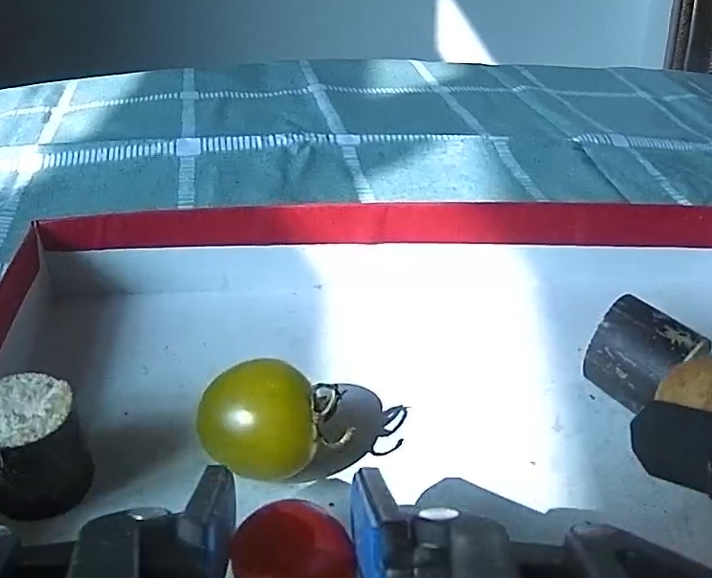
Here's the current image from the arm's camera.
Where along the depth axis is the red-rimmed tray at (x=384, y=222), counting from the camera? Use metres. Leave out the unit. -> 0.273
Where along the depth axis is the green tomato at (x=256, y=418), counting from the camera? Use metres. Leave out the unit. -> 0.182
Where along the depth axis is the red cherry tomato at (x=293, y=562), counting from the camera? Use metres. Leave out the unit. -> 0.128
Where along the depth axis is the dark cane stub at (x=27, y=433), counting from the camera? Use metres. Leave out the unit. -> 0.165
